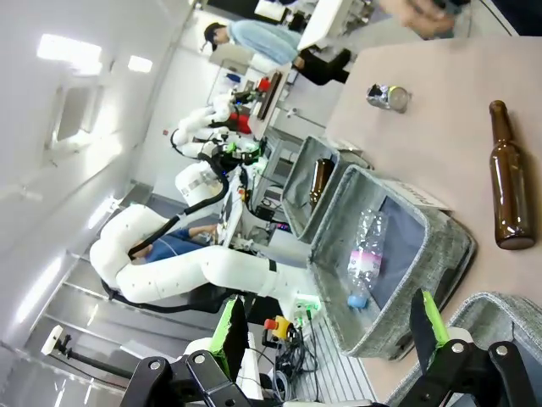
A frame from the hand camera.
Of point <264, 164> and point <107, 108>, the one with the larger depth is point <107, 108>.
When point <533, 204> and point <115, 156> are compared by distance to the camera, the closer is point <533, 204>.
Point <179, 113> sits 5.12 m from the camera.
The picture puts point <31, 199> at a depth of 2.21 m.
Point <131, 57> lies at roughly 3.32 m from the camera.
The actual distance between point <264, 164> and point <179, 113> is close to 3.54 m.
